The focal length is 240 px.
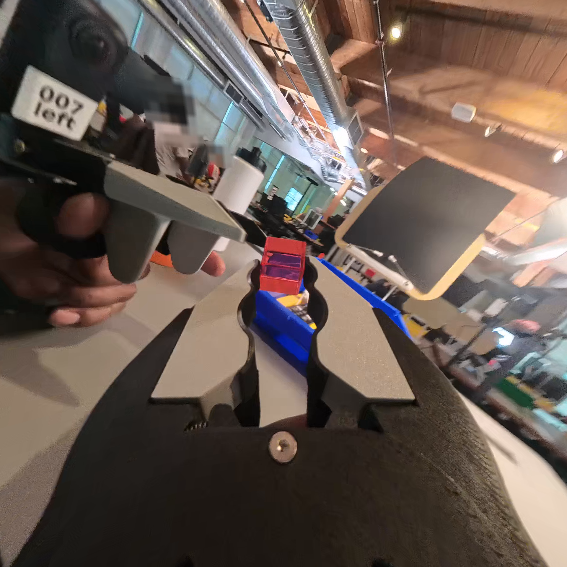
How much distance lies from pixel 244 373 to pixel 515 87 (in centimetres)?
419.3

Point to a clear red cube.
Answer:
(283, 266)

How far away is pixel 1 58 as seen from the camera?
12.9 centimetres

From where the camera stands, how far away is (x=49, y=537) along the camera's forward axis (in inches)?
1.64

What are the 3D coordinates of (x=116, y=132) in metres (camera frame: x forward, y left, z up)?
(2.830, 1.990, 1.797)

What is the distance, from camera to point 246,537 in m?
0.039

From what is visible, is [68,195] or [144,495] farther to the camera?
[68,195]

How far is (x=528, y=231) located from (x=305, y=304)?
6320 mm

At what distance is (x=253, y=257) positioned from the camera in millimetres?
641

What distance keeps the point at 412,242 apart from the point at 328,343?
68.4 centimetres

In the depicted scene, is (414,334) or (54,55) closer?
(54,55)

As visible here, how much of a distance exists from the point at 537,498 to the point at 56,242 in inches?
26.62

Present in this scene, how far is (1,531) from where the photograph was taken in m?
0.093

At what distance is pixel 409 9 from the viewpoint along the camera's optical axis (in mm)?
2571

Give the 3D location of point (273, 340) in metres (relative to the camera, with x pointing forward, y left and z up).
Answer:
(0.335, 0.014, -0.080)

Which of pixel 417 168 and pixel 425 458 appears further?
pixel 417 168

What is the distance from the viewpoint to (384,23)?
2.888 metres

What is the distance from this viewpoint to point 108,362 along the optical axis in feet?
0.575
